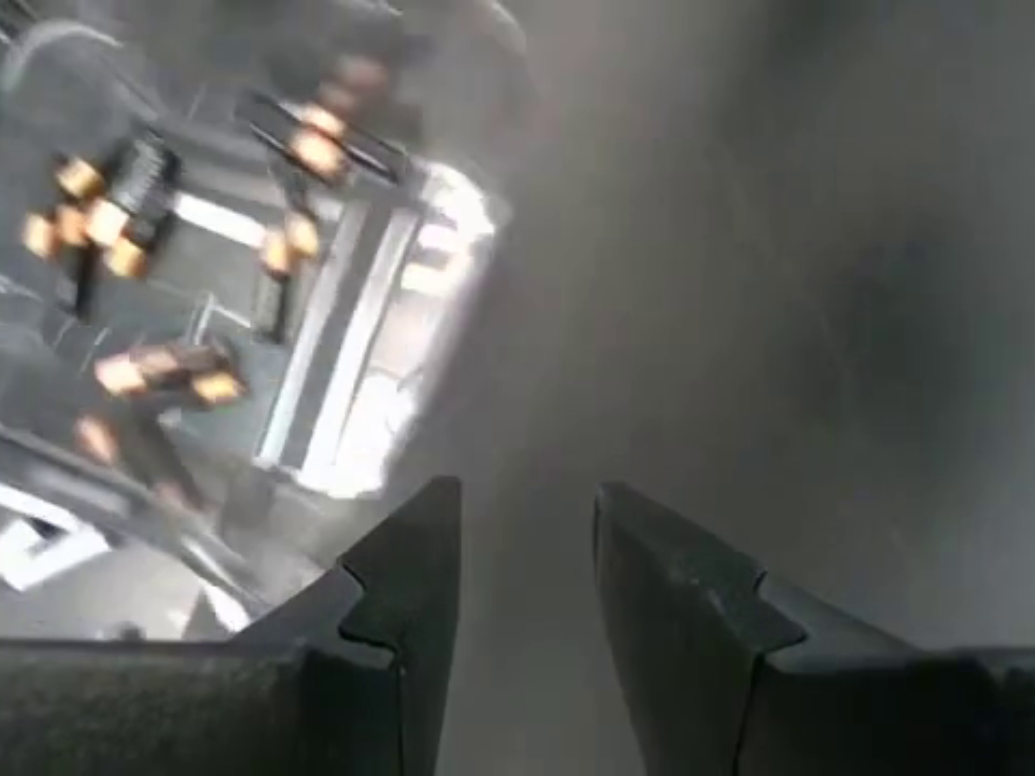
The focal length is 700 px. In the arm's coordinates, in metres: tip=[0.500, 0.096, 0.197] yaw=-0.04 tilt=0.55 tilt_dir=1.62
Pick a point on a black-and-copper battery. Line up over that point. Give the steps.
Black-and-copper battery: at (147, 162)
Where the gripper would land: (512, 529)
Offset right in the image ≈ -0.154 m
Offset up in the image ≈ 0.154 m
Image right, in the arm's axes = (cos(yaw), sin(yaw)) = (cos(-0.04), sin(-0.04)) = (0.999, -0.040)
Image up, in the arm's axes = (-sin(yaw), cos(yaw)) = (0.040, 0.999)
Move = offset right · image right + offset up · image up = -0.154 · (0.999, -0.040) + 0.154 · (0.040, 0.999) = (-0.148, 0.160) m
Target = tip + move = (0.500, 0.096) + (-0.148, 0.160) = (0.352, 0.256) m
Length of the move = √((-0.148)² + 0.160²) = 0.218 m
Already lined up (within 0.02 m)? 0.218 ≥ 0.02, so no
